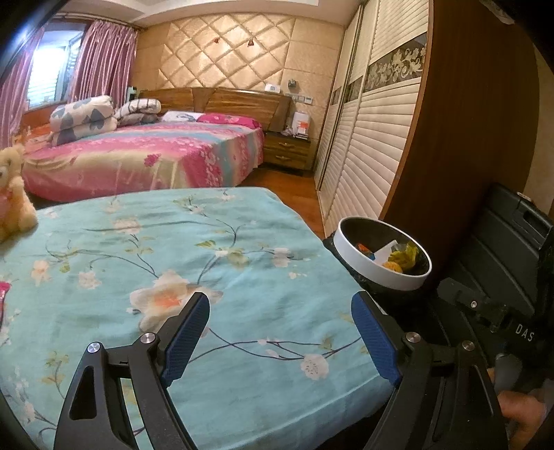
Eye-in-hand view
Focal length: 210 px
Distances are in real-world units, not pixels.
The point at column 381, row 380 and the point at column 99, row 173 sit about 1022 mm from each other.
The point at column 191, row 290 and the point at column 177, row 128 are 1376 mm apart.
Seen from the camera, the point at column 381, row 380 lies at a depth of 170 mm.
The distance separating the point at column 277, row 373 and the point at column 445, row 151 is roughly 651 mm.
Of the point at column 177, row 128 and the point at column 445, row 151, the one with the larger depth is the point at column 177, row 128.
The range from the camera to the point at column 99, row 173 is 614 mm.
The depth of the point at column 259, row 299 is 242 mm.
